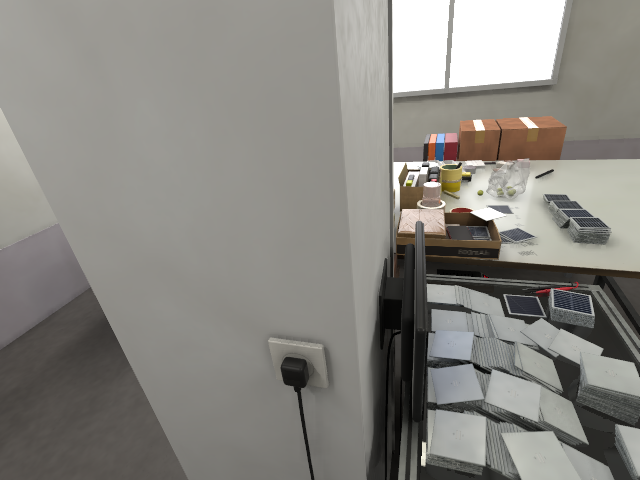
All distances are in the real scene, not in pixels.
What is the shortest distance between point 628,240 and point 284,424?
3.672 feet

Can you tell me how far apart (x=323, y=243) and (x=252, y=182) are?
10.8cm

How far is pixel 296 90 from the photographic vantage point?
0.324m

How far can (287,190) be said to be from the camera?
377 millimetres

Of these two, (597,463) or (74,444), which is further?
(74,444)

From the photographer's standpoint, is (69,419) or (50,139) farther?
(69,419)

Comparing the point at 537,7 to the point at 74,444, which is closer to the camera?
the point at 74,444

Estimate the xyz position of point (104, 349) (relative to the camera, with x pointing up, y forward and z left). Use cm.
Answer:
(-64.0, 197.3, 125.9)

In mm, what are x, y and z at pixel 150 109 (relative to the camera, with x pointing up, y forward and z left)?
(146, 377, 189)

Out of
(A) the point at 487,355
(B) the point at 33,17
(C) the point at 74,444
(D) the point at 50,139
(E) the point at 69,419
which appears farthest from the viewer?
(E) the point at 69,419

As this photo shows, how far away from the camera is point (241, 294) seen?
475 millimetres

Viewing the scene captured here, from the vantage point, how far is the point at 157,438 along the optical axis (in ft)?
4.736

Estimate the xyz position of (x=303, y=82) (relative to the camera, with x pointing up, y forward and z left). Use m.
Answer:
(0.149, 0.318, 0.016)

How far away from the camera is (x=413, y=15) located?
2755mm

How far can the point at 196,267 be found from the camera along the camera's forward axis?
0.474 metres

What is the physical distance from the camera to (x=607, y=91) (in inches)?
104.44

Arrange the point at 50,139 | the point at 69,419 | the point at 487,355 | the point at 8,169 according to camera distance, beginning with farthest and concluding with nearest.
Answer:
the point at 8,169, the point at 69,419, the point at 487,355, the point at 50,139

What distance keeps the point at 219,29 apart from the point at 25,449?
1.981m

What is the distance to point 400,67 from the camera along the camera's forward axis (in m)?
2.953

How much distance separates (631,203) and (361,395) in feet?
4.379

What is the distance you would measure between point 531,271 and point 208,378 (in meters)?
2.263

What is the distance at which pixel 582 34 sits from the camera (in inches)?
99.85

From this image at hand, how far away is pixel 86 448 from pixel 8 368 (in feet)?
3.030
